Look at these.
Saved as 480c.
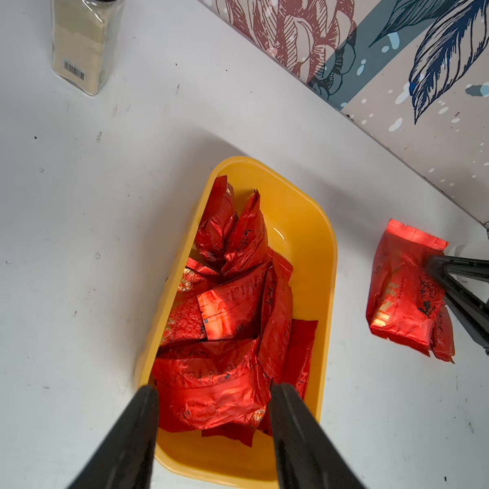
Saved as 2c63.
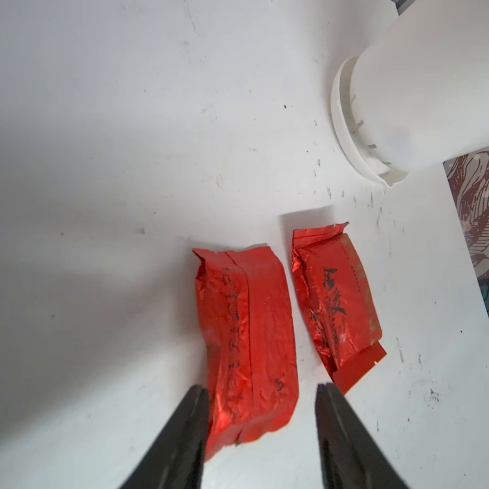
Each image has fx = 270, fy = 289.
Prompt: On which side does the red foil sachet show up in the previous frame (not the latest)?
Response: Right

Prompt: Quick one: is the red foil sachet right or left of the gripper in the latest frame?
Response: Right

